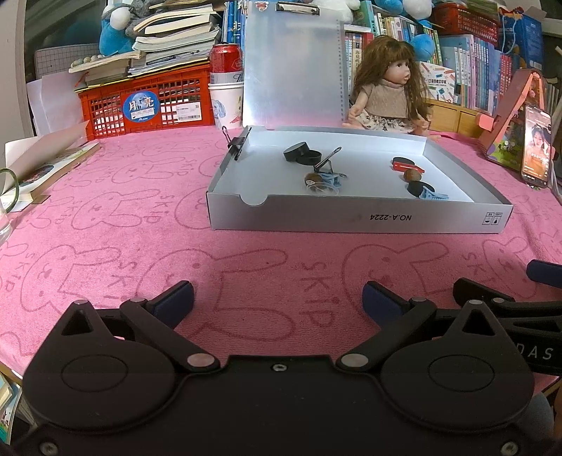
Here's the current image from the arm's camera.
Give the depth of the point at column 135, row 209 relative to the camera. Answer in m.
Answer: approximately 0.245 meters
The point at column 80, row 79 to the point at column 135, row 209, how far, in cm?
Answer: approximately 56.2 centimeters
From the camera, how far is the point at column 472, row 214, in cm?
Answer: approximately 19.7 centimeters
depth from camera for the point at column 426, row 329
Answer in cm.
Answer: approximately 7.7 centimeters
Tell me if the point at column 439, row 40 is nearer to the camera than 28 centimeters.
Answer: no
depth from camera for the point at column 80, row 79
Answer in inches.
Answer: approximately 18.2 inches
